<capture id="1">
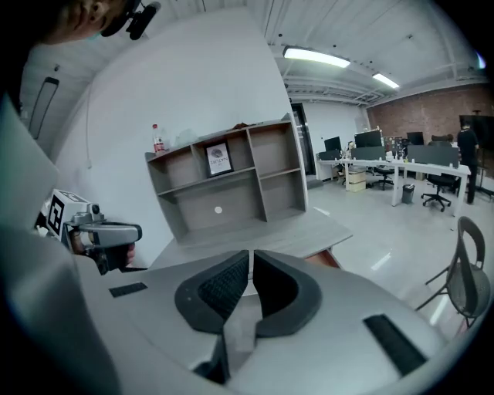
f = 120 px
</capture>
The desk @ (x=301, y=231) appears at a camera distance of 53.8 cm.
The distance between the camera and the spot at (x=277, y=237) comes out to 54.7 cm.
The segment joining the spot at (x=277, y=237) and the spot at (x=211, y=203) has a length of 49.4 cm.
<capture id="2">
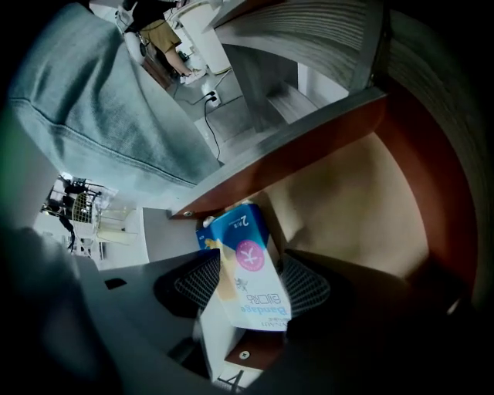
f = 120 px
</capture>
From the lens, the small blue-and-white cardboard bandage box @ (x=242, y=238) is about 10.7 cm away.
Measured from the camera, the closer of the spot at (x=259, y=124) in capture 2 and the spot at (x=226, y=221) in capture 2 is the spot at (x=226, y=221) in capture 2.
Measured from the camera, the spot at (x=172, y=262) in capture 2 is 5.5 cm away.
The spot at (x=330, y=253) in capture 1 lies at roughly 44.7 cm from the camera.
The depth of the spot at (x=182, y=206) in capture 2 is 10.5 cm.
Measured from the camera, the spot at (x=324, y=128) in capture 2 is 6.4 cm away.
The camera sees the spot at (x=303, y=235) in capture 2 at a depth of 10.9 cm.
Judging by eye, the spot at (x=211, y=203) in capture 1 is 79.2 cm from the camera.
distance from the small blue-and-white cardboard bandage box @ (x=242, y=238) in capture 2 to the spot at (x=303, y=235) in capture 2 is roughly 6.1 cm
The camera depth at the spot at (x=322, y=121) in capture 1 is 313.4 cm.
